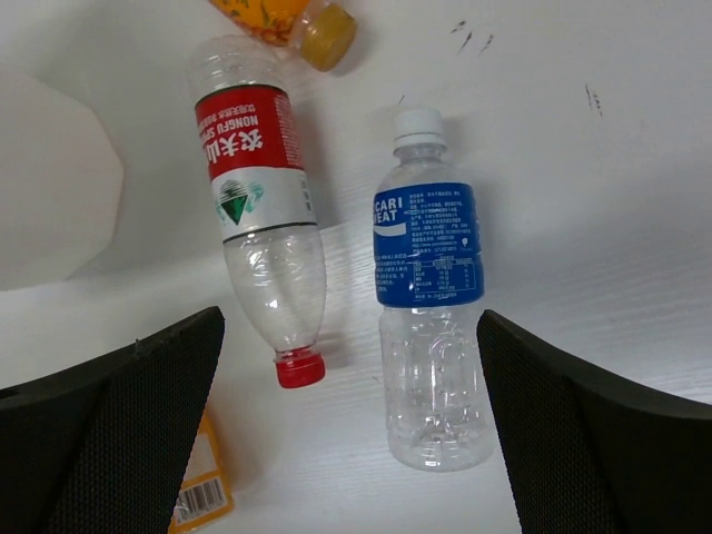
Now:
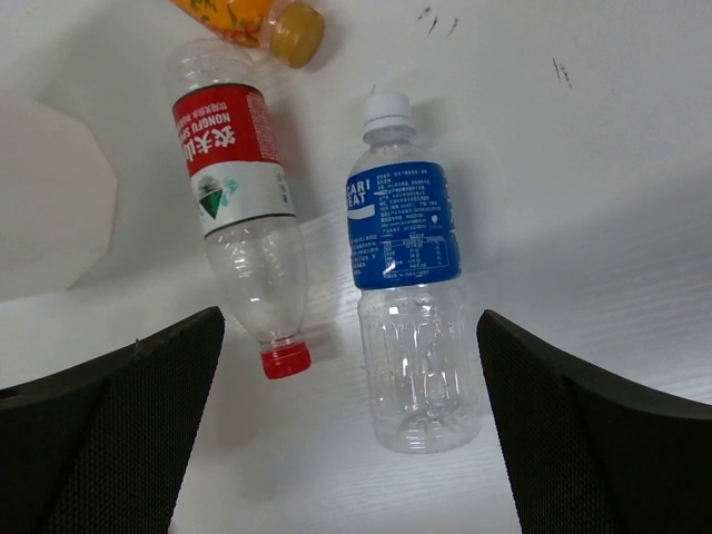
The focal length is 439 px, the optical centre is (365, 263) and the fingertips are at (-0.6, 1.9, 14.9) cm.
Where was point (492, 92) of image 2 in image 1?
[522, 113]
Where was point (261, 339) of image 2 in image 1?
[278, 348]
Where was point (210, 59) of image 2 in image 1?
[239, 58]
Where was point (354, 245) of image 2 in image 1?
[381, 261]
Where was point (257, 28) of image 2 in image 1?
[289, 28]
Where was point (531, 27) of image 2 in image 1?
[565, 51]
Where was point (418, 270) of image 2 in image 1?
[446, 292]
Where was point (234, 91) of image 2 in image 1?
[262, 93]
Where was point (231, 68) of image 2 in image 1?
[260, 68]
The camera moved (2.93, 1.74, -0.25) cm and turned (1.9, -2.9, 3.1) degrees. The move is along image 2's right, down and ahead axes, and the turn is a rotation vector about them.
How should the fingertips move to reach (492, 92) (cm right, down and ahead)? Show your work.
In image 1: (522, 113)
Lens distortion: small
With the camera's turn undone = (522, 113) rotated by (-1.9, 2.9, -3.1) degrees = (538, 117)
Disparity in x = 538 - 492 = 46 px
Pixels from centre = 538 - 365 = 173 px
Depth = (focal length * move right - pixels from centre * move ahead) / disparity = (439 * 2.93 - 173 * (-0.25)) / 46 = (1286.27 - (-43.25)) / 46 = 1329.52 / 46 = 28.9 cm
Right of the camera = (x - centre x) * depth / focal length = (492 - 365) * 28.9 / 439 = 8.4 cm
Down from the camera = (y - centre y) * depth / focal length = (92 - 263) * 28.9 / 439 = -11.3 cm
From the fingertips = (right, down, depth) - fingertips = (8.4, -11.3, 28.9) - (-0.6, 1.9, 14.9) = (9.0, -13.2, 14.0) cm
Would closing now pinch that exact spot? no
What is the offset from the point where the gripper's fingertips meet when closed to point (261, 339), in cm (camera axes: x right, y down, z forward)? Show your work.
In image 1: (278, 348)
Lens distortion: small
With the camera's turn undone = (278, 348) rotated by (-1.9, 2.9, -3.1) degrees = (305, 366)
Disparity in x = 305 - 261 = 44 px
Pixels from centre = 305 - 365 = -60 px
Depth = (focal length * move right - pixels from centre * move ahead) / disparity = (439 * 2.93 - (-60) * (-0.25)) / 44 = (1286.27 - 15) / 44 = 1271.27 / 44 = 28.9 cm
Right of the camera = (x - centre x) * depth / focal length = (261 - 365) * 28.9 / 439 = -6.8 cm
Down from the camera = (y - centre y) * depth / focal length = (339 - 263) * 28.9 / 439 = 5.0 cm
From the fingertips = (right, down, depth) - fingertips = (-6.8, 5.0, 28.9) - (-0.6, 1.9, 14.9) = (-6.2, 3.1, 14.0) cm
Would closing now pinch that exact spot? no
